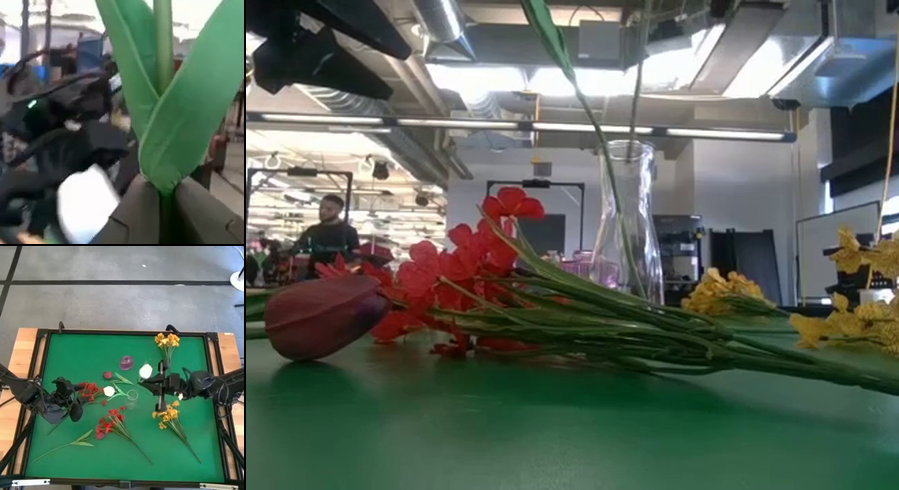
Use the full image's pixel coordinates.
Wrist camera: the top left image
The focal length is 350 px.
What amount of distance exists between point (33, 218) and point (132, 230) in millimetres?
261

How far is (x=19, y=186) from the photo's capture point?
308 millimetres

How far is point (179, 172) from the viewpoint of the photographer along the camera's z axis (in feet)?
0.305

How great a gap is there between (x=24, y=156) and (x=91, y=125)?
0.075 meters

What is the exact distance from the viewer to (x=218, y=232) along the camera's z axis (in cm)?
6.6

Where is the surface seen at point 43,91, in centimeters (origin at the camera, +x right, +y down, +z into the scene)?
(-7.9, -3.0, 34.9)

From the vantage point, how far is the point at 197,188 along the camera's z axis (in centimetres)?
8.9

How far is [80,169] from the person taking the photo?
1.111ft

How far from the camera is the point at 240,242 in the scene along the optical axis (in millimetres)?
62

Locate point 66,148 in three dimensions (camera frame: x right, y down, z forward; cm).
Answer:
(-5.5, 2.7, 34.5)

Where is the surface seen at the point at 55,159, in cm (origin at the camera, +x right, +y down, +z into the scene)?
(-6.5, 3.6, 33.6)

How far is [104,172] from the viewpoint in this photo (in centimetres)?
34.6

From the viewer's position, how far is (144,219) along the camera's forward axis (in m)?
0.072

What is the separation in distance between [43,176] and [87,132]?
2.58 inches

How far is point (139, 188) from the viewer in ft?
0.297

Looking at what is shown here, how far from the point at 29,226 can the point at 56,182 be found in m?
0.046

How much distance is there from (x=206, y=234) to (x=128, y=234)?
0.015 metres
